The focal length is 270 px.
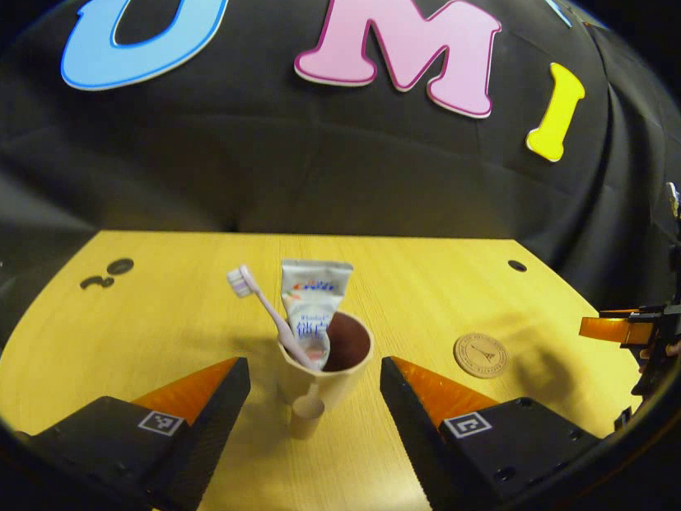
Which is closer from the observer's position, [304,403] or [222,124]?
[304,403]

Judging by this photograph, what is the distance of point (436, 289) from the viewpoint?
42.1cm

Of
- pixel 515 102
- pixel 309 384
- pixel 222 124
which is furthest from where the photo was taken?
pixel 515 102

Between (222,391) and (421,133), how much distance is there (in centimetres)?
44.5

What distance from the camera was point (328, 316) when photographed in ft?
0.611

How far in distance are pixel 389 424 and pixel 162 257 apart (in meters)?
0.431

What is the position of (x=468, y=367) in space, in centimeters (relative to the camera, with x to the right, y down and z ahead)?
(16.4, 15.9, 27.7)

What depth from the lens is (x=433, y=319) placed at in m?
0.355

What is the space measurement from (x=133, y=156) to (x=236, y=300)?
0.305m

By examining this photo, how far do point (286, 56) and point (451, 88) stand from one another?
260 mm

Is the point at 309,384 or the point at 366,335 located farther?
the point at 366,335

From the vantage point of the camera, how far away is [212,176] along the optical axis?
361 millimetres

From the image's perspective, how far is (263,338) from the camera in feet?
0.930

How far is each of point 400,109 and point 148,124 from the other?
0.378 meters

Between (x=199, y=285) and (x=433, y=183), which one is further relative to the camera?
(x=433, y=183)

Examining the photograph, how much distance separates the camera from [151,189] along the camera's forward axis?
0.345 m

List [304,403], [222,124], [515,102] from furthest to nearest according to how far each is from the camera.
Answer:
[515,102] > [222,124] > [304,403]

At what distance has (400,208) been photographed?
49.4 centimetres

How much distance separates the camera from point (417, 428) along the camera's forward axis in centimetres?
8.1

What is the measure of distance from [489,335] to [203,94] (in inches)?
21.94

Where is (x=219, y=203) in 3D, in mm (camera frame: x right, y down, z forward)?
(-206, -101, 409)

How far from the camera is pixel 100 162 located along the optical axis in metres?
0.269

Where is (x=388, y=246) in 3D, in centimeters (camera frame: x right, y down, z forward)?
(9.7, -1.9, 52.7)
